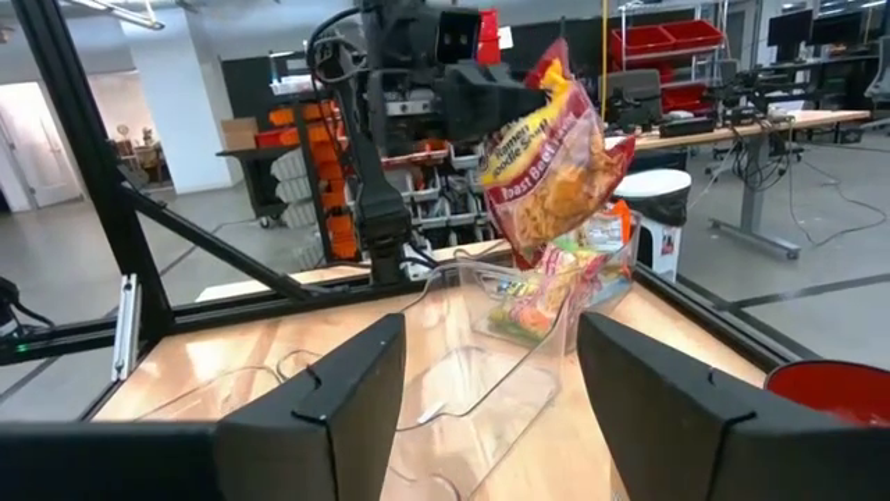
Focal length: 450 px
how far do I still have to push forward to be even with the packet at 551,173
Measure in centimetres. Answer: 22.6
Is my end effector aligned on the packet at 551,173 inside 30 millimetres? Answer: No.
